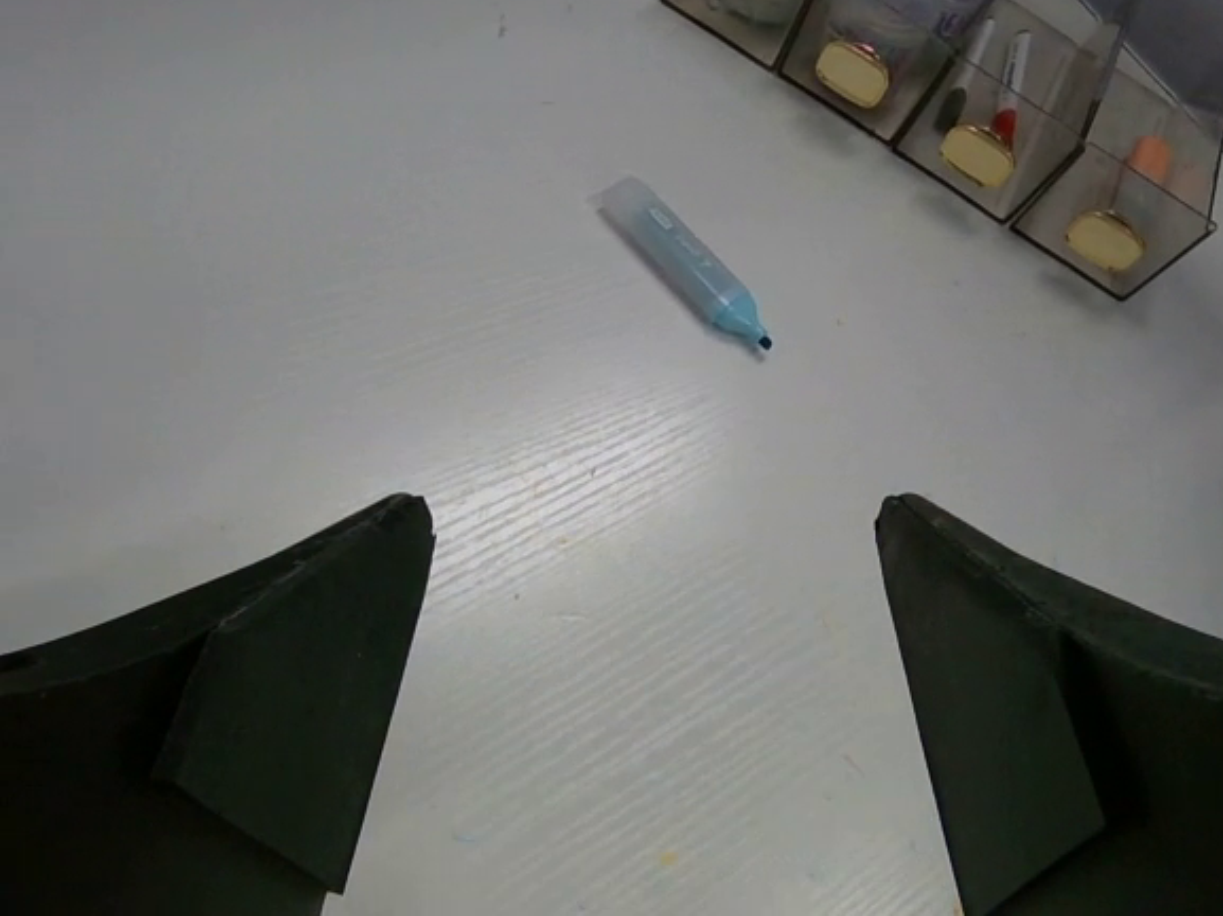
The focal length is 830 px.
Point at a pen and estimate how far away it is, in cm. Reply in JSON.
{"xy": [689, 268], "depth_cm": 36.9}
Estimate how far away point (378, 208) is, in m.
0.348
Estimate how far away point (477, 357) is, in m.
0.330
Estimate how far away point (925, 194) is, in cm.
46.0
